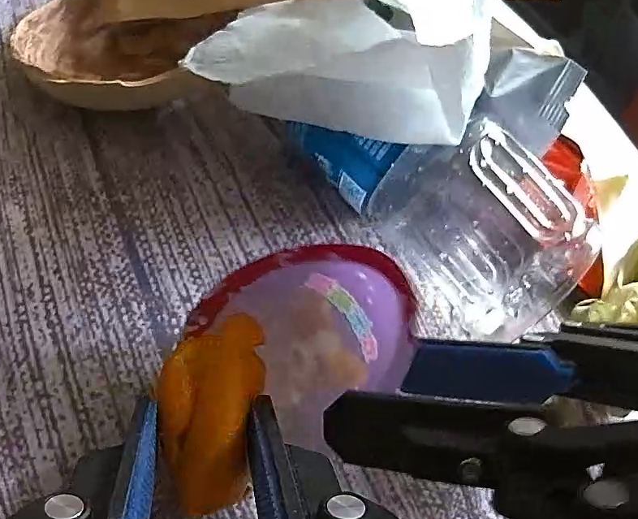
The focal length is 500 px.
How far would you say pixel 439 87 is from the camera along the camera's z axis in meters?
0.13

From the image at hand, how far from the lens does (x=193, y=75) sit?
167mm

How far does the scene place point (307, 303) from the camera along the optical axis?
11.9 cm

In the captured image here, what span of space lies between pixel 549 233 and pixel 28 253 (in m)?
0.17

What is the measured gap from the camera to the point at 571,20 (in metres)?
1.54

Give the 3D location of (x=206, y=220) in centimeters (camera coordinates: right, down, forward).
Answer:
(-3.9, -1.4, 17.1)

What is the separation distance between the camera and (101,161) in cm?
16.8

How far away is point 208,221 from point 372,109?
71mm

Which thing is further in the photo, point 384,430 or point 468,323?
point 468,323

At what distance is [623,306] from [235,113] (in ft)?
0.67

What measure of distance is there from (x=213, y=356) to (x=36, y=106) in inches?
5.29

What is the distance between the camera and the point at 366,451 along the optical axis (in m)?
0.11

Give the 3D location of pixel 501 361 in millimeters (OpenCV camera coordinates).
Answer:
(55, 28, 139)

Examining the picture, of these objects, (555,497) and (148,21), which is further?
(148,21)

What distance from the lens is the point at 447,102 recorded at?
0.431 ft

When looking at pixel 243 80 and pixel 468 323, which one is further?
pixel 468 323

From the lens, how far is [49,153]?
16.2 centimetres
